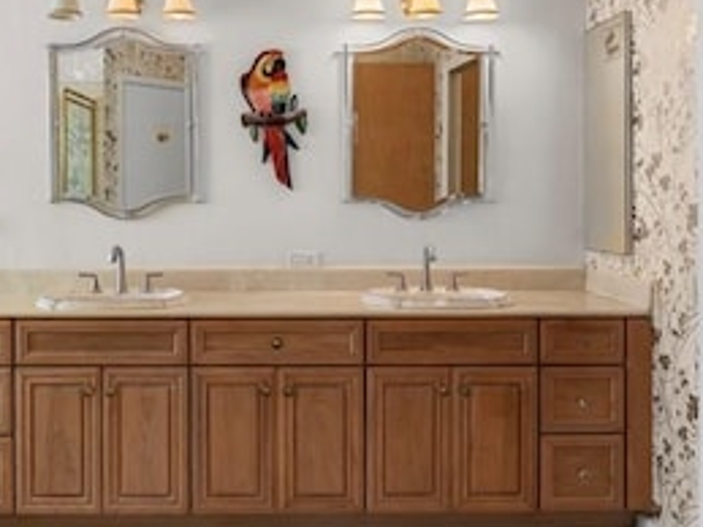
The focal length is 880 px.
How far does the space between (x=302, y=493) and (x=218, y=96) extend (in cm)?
177

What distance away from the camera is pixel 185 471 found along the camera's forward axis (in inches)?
136

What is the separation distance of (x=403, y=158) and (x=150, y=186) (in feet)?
3.82

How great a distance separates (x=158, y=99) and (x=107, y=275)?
84 cm

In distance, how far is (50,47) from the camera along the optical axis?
3845 mm

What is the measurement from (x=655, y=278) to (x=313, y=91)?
5.42 feet

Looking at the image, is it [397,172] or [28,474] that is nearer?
[28,474]

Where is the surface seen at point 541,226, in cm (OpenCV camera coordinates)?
(86, -18, 416)

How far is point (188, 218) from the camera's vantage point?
3985 mm

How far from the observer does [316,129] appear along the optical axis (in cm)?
401

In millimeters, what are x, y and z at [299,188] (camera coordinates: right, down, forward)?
(-248, -350, 4030)

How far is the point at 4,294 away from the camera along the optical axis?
3918mm

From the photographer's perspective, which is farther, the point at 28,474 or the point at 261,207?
the point at 261,207

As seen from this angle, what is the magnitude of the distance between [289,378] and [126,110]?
1.46 m

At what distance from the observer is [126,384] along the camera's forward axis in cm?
340

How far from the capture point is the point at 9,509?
338 centimetres

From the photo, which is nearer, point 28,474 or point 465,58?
point 28,474

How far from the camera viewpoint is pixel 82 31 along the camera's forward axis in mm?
3883

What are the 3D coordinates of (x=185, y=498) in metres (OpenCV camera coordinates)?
(-0.66, 0.91, 3.45)

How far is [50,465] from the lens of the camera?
338 cm

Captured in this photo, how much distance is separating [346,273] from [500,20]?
4.49 feet
